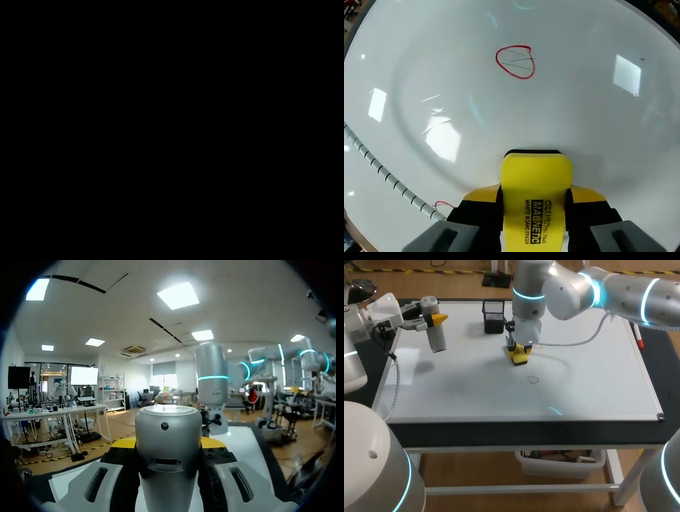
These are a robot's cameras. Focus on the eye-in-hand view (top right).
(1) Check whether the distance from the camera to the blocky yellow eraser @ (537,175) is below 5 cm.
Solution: no
